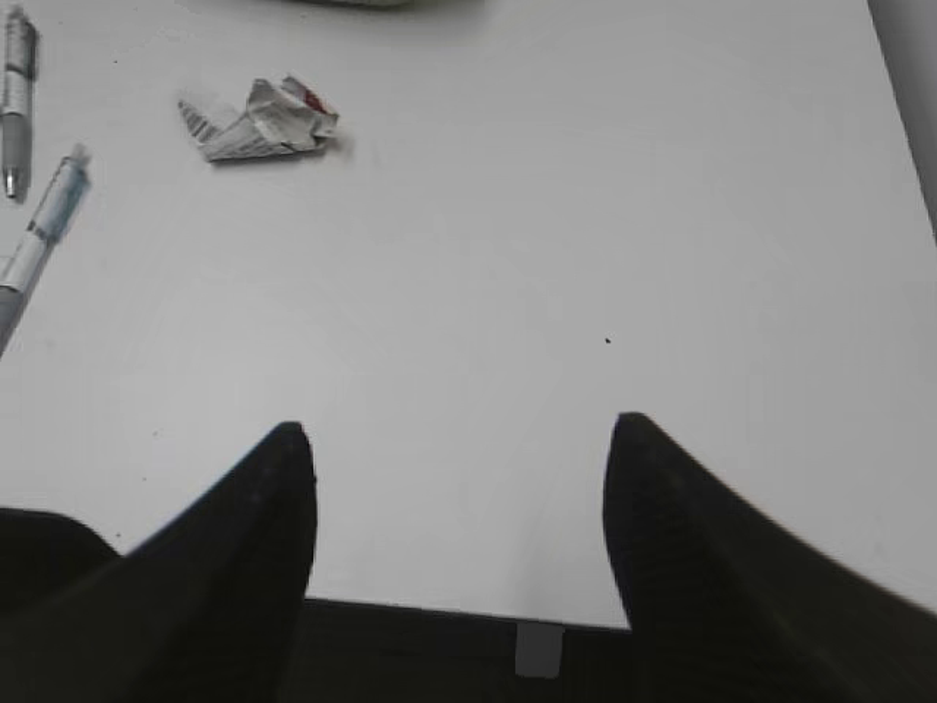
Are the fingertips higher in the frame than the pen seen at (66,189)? no
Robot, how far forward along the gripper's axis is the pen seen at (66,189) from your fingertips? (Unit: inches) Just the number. 10.8
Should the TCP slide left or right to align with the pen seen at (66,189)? left
